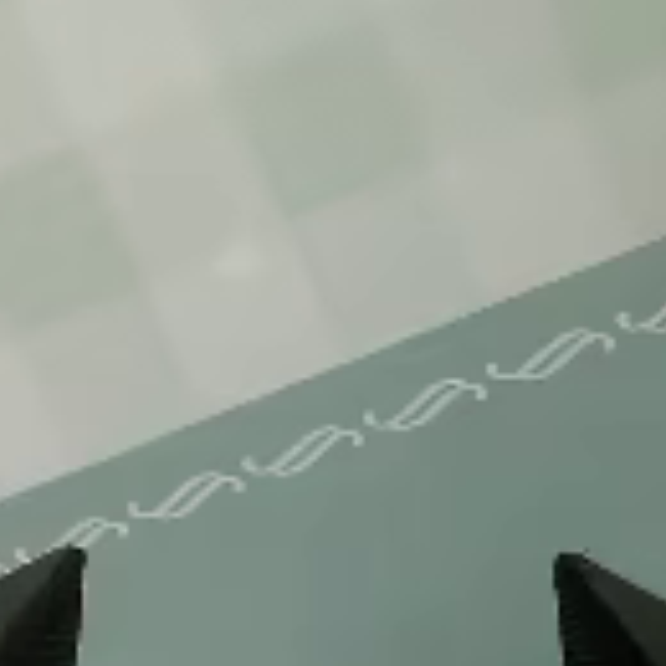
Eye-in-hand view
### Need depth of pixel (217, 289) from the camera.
about 32.0 cm

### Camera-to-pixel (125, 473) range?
about 33.4 cm

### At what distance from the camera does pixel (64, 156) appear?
about 31.2 cm

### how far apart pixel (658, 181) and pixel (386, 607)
about 13.6 cm

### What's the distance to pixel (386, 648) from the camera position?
about 34.3 cm

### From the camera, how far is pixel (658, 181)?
about 30.8 cm

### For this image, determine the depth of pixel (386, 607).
about 34.0 cm

